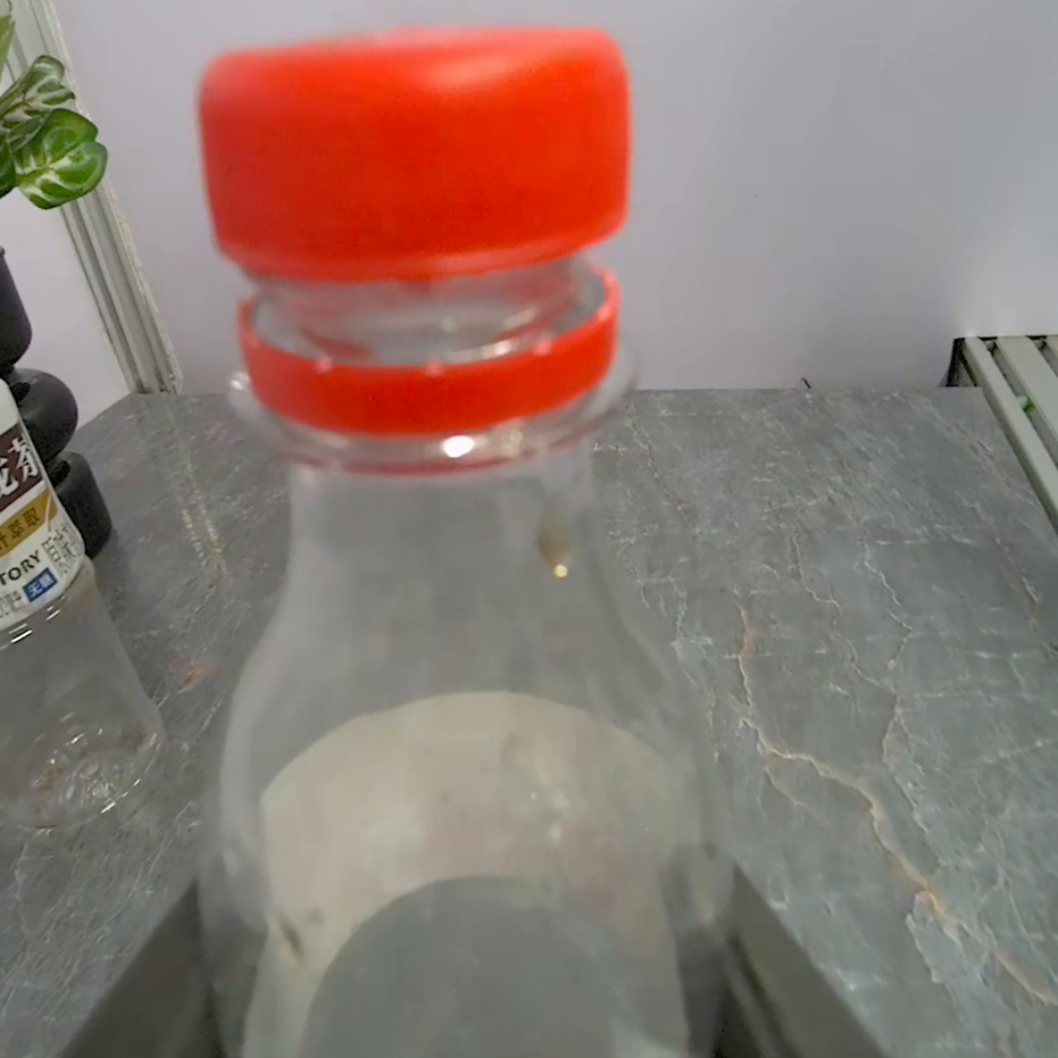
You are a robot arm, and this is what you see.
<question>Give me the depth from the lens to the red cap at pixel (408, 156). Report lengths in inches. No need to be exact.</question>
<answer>2 inches.</answer>
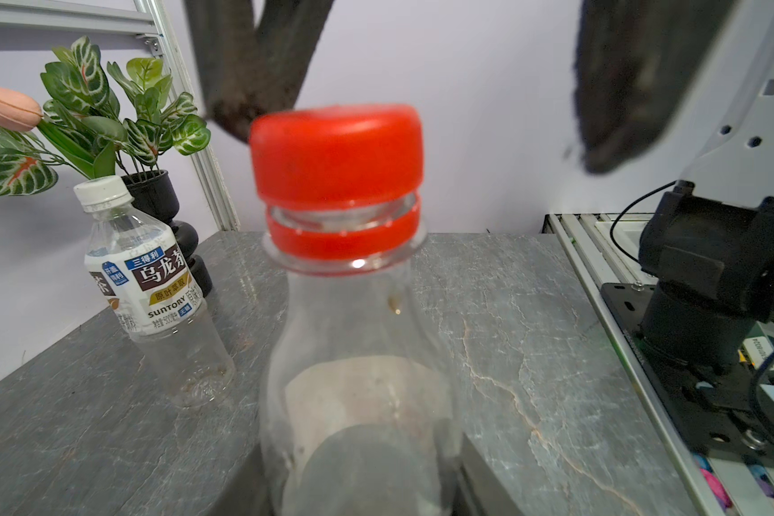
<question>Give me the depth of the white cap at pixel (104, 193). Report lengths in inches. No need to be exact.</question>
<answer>9 inches.</answer>
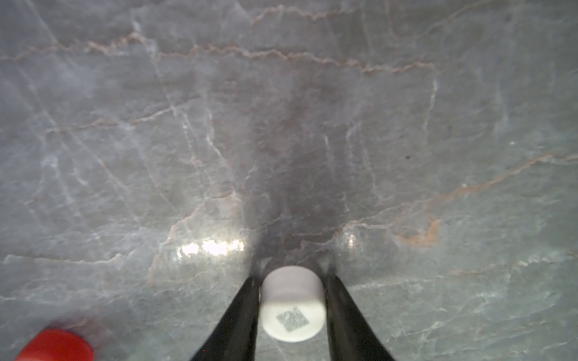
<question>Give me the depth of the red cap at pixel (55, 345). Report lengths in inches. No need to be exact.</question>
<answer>4 inches.</answer>
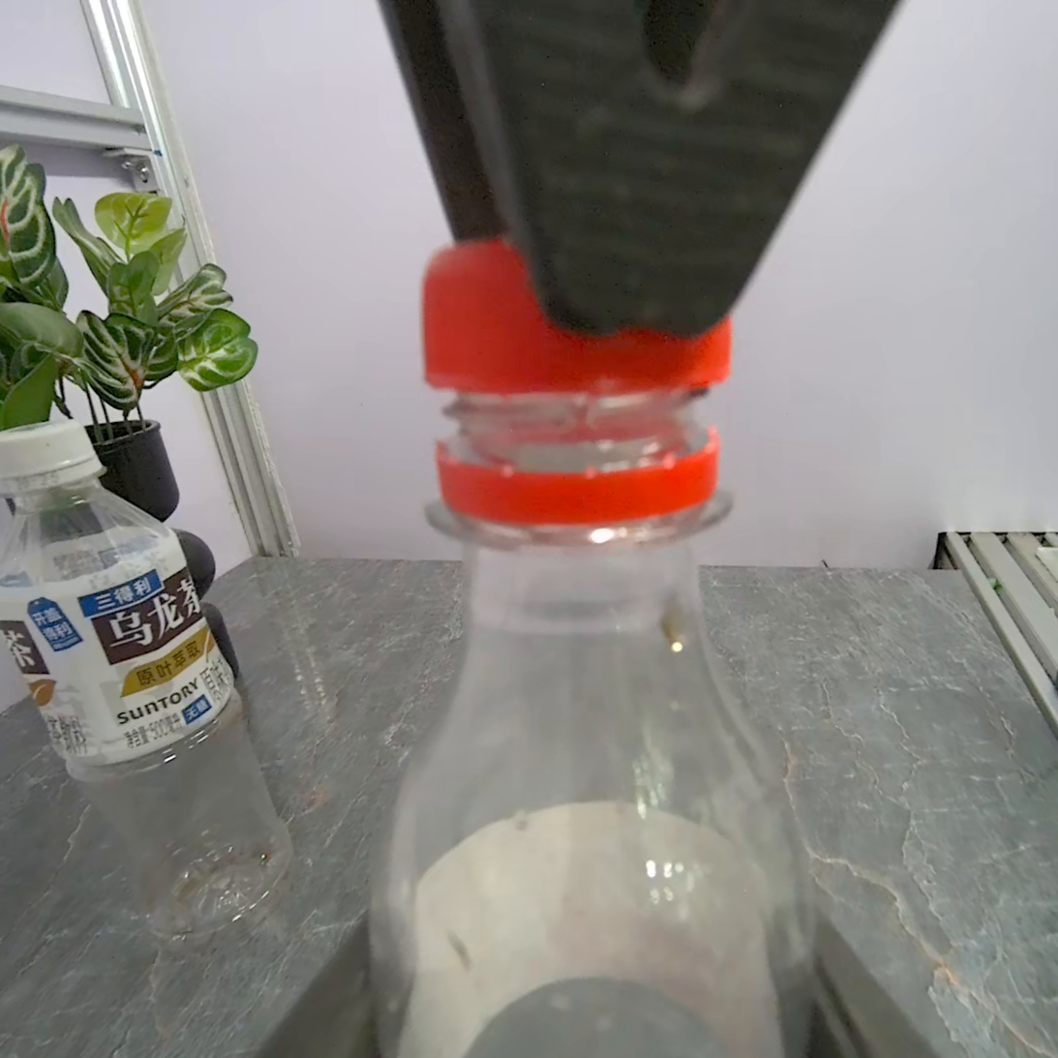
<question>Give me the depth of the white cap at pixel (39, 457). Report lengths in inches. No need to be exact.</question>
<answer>9 inches.</answer>
